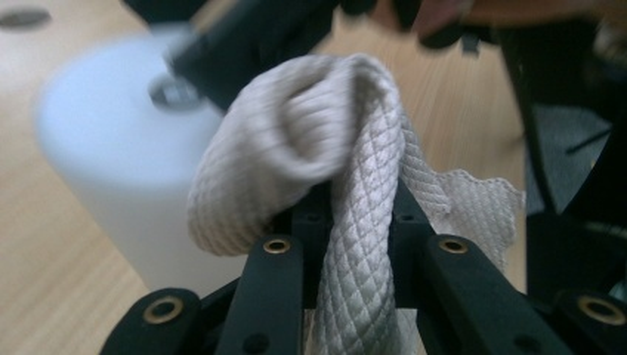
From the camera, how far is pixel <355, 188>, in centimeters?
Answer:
7.2 centimeters
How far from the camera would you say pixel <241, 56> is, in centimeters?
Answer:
10.2 centimeters
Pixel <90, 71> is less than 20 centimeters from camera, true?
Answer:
yes
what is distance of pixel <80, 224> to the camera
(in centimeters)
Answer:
19.4 centimeters
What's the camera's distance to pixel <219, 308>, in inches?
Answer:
2.6 inches
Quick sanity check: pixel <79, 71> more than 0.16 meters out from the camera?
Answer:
no
